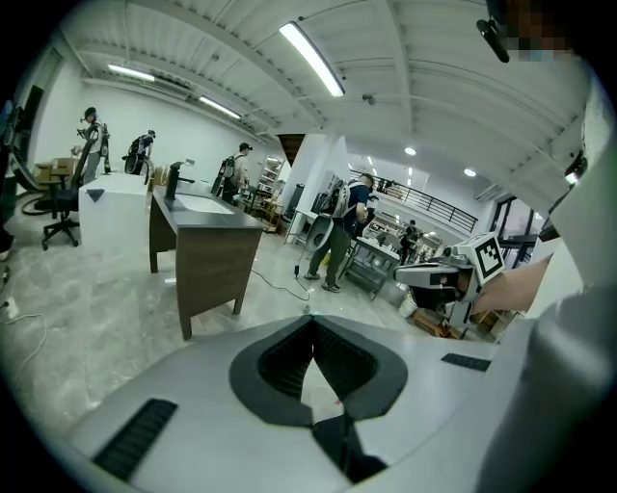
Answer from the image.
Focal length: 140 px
- What distance separates pixel [244, 216] from the camera?
- It's about 0.81 m away.
- Looking at this photo, is pixel [213, 291] farther from the camera than pixel [317, 148]?
- no
- What is the distance between pixel [213, 291] and pixel [317, 148], measured point to point?
- 3.69 m
- How much more remote from the camera is pixel [333, 300] than pixel [188, 266]?
- 1.20 m.
- Pixel [271, 126] is how far from the camera?
- Estimated at 3.39 m.
- Give me the range from the camera to pixel [208, 136].
- 3.21 m from the camera.
